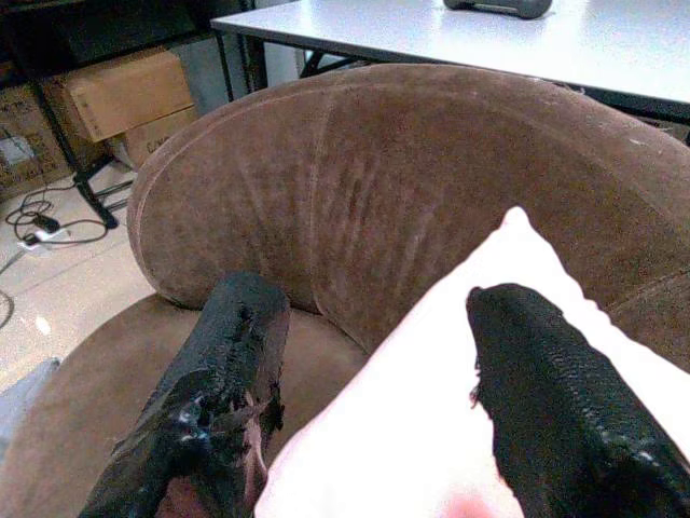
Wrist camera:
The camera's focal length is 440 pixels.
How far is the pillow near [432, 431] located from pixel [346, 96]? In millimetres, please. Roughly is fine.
464 mm
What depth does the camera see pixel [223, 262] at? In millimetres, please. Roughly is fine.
670 mm
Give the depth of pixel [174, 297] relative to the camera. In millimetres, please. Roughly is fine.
699 mm
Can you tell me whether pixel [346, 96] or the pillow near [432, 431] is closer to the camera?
the pillow near [432, 431]
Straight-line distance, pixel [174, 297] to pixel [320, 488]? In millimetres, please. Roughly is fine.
501 mm
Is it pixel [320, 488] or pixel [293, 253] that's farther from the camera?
pixel [293, 253]
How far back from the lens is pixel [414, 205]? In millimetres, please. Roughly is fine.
501 mm
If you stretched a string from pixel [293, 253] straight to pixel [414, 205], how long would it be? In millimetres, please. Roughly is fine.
223 mm
